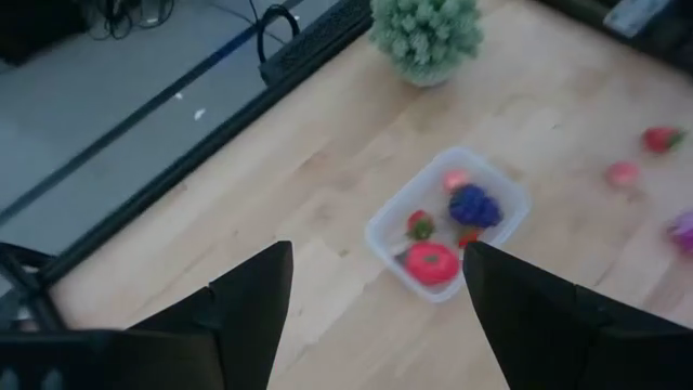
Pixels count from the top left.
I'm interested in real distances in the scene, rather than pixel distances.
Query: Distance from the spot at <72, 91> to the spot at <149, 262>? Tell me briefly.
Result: Just about 187.5 centimeters.
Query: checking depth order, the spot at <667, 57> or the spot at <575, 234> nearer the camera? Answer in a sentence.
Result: The spot at <575, 234> is closer to the camera.
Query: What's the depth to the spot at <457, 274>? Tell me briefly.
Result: 39.6 centimeters.
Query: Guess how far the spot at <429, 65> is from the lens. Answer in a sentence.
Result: That's 45.9 centimeters.
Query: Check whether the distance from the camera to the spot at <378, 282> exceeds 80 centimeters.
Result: no
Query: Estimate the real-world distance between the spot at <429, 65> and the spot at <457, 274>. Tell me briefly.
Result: Approximately 26.9 centimeters.
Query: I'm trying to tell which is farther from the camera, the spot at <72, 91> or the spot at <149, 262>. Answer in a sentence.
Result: It's the spot at <72, 91>.
